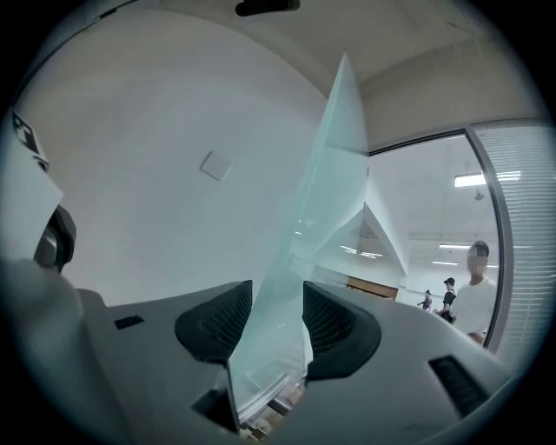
In this image, the depth of the point at [382, 274] is roughly 477.8 centimetres.
Along the depth axis, the point at [298, 111] lies beyond the point at [221, 252] by 16.8 centimetres.
Between the point at [235, 287] and the point at [202, 243], the object deeper in the scene is the point at [202, 243].
In camera coordinates, the point at [224, 310] has a depth of 6.1 centimetres.
